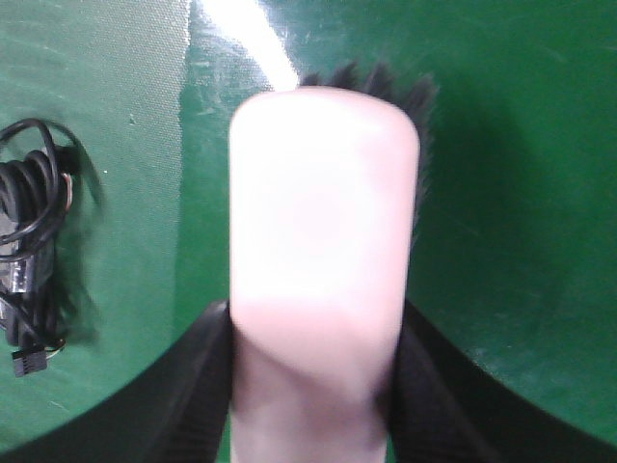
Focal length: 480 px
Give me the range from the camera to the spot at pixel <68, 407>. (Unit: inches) Around 11.2 inches.
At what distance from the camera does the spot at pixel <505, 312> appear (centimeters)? It's about 21.4 centimeters away.
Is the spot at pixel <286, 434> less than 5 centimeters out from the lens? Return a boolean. false
